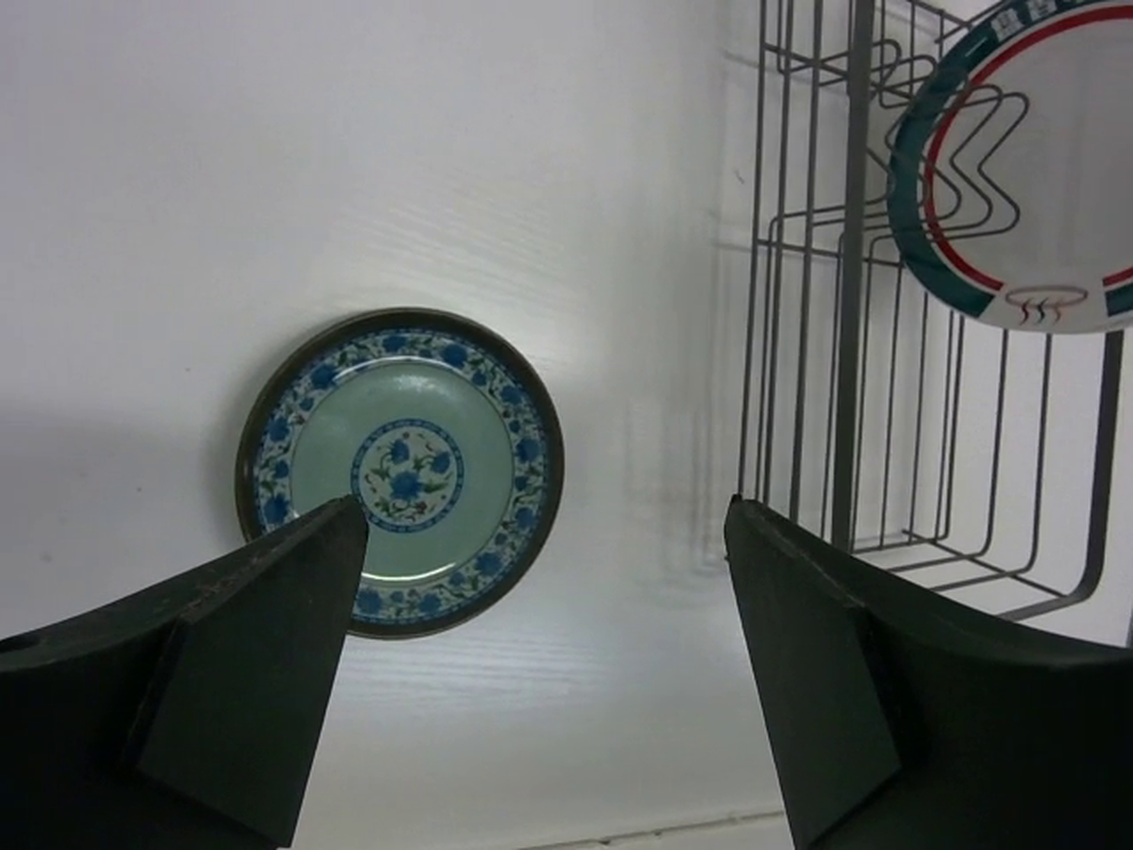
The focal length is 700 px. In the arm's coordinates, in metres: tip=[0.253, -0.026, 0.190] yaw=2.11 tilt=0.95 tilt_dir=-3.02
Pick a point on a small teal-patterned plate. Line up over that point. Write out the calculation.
Small teal-patterned plate: at (411, 411)
Going straight down, the gripper lands at: (353, 457)
Error right in the image ≈ 0.027 m
Error up in the image ≈ 0.021 m
Image right, in the arm's axes = (cos(yaw), sin(yaw)) = (cos(2.11), sin(2.11)) = (-0.513, 0.858)
Image up, in the arm's axes = (-sin(yaw), cos(yaw)) = (-0.858, -0.513)
Move = error right × image right + error up × image up = 0.027 × (-0.513, 0.858) + 0.021 × (-0.858, -0.513) = (-0.032, 0.012) m
Target = tip + move = (0.253, -0.026) + (-0.032, 0.012) = (0.221, -0.014) m
Distance to move = √((-0.032)² + 0.012²) = 0.034 m
Lined up before the move (within 0.02 m)? 0.034 ≥ 0.02, so no
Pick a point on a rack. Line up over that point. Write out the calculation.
Rack: at (910, 432)
Going straight down, the gripper lands at: (353, 457)
Error right in the image ≈ 0.397 m
Error up in the image ≈ 0.000 m
Image right, in the arm's axes = (cos(yaw), sin(yaw)) = (cos(2.11), sin(2.11)) = (-0.513, 0.858)
Image up, in the arm's axes = (-sin(yaw), cos(yaw)) = (-0.858, -0.513)
Move = error right × image right + error up × image up = 0.397 × (-0.513, 0.858) + 0.000 × (-0.858, -0.513) = (-0.204, 0.341) m
Target = tip + move = (0.253, -0.026) + (-0.204, 0.341) = (0.049, 0.315) m
Distance to move = √((-0.204)² + 0.341²) = 0.397 m
Lined up before the move (within 0.02 m)? 0.397 ≥ 0.02, so no
